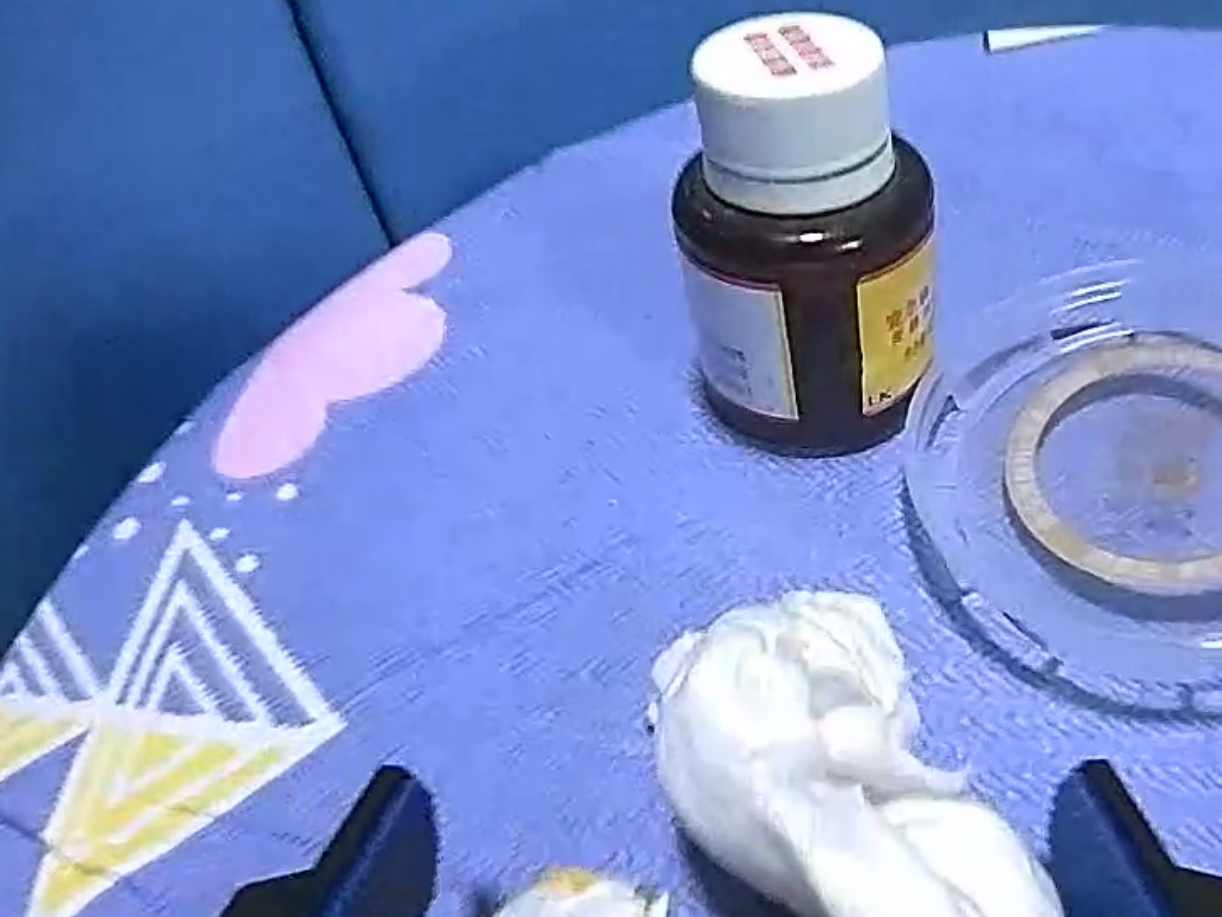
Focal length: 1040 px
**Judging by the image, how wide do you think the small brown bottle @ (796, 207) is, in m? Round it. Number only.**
0.04

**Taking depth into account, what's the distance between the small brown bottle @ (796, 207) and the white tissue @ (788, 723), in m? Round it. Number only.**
0.08

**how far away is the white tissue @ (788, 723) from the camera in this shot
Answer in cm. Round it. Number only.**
11

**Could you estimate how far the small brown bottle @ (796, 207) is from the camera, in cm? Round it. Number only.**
15

